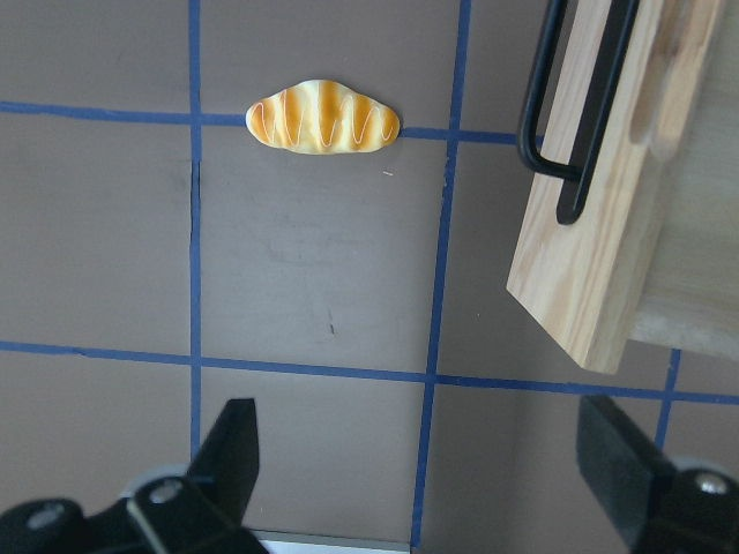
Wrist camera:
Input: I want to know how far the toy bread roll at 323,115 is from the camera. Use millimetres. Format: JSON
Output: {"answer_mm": 445}
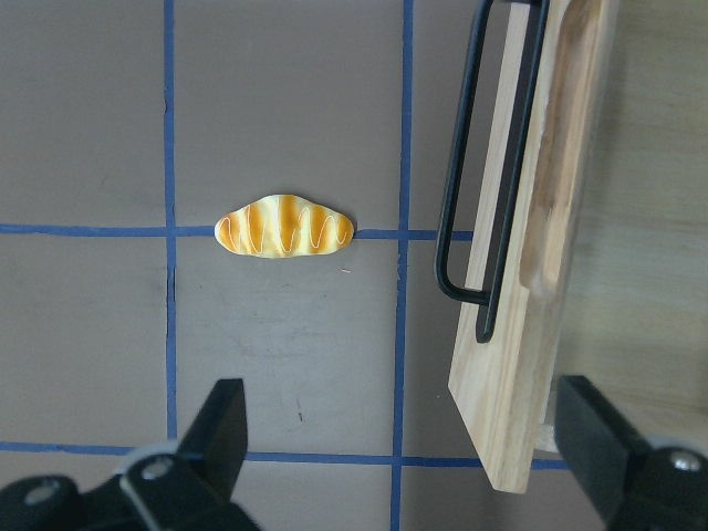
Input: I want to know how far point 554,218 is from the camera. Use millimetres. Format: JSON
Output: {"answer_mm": 212}
